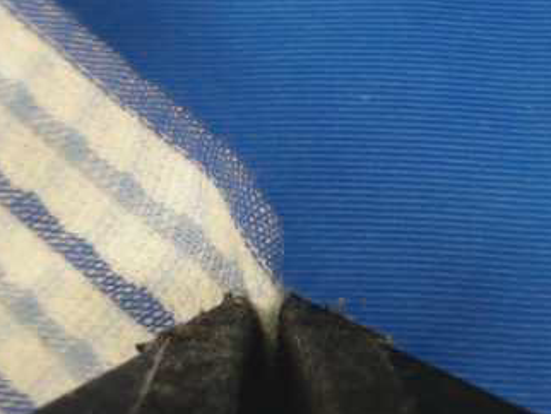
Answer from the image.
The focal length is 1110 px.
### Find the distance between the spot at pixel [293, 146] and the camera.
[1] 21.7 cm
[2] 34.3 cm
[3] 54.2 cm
1

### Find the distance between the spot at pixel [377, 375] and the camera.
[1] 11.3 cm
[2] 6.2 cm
1

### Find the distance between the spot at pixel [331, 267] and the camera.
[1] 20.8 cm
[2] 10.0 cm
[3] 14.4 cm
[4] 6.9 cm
1

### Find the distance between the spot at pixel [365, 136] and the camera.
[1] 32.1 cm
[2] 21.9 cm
2

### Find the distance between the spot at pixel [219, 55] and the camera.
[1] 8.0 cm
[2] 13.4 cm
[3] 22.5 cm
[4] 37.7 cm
3

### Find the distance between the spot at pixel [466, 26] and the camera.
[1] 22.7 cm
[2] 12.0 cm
1

